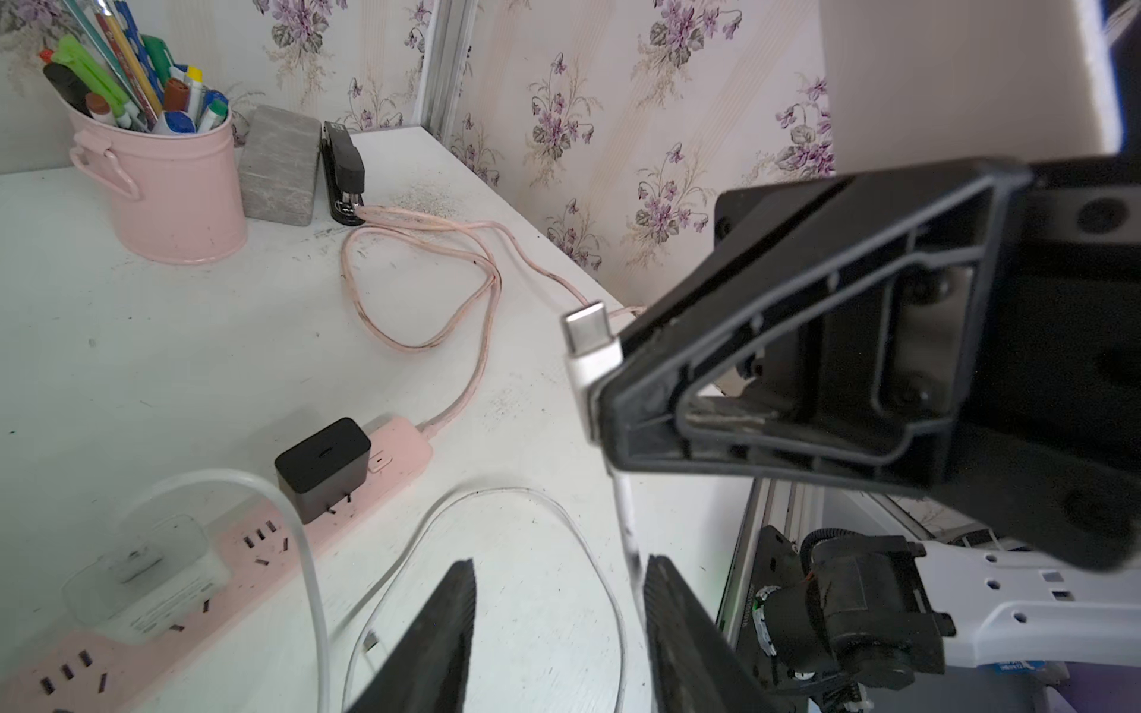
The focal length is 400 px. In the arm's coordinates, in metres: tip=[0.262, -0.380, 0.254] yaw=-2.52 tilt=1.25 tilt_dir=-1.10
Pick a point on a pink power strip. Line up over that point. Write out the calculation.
Pink power strip: at (97, 674)
Spot straight below the gripper: (414, 688)
Error right in the picture ≈ -0.152 m
Error up in the picture ≈ -0.003 m
Picture right, in the arm's axes = (cos(yaw), sin(yaw)) = (cos(-2.52), sin(-2.52)) = (-0.813, -0.582)
Picture up, in the arm's axes = (-sin(yaw), cos(yaw)) = (0.582, -0.813)
Move = error right × picture right + error up × picture up = -0.152 × (-0.813, -0.582) + (-0.003) × (0.582, -0.813) = (0.122, 0.091) m
Goal = tip + move = (0.262, -0.380) + (0.122, 0.091) = (0.384, -0.289) m
Length of the move = √(0.122² + 0.091²) = 0.152 m
Lined up before the move (within 0.02 m)? 0.152 ≥ 0.02, so no
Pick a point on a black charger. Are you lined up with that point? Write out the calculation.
Black charger: at (322, 469)
Spot straight below the gripper: (414, 688)
Error right in the picture ≈ -0.085 m
Error up in the picture ≈ 0.087 m
Picture right, in the arm's axes = (cos(yaw), sin(yaw)) = (cos(-2.52), sin(-2.52)) = (-0.813, -0.582)
Picture up, in the arm's axes = (-sin(yaw), cos(yaw)) = (0.582, -0.813)
Move = error right × picture right + error up × picture up = -0.085 × (-0.813, -0.582) + 0.087 × (0.582, -0.813) = (0.120, -0.021) m
Goal = tip + move = (0.262, -0.380) + (0.120, -0.021) = (0.382, -0.401) m
Length of the move = √(0.120² + (-0.021)²) = 0.122 m
Lined up (within 0.02 m)? 0.122 ≥ 0.02, so no
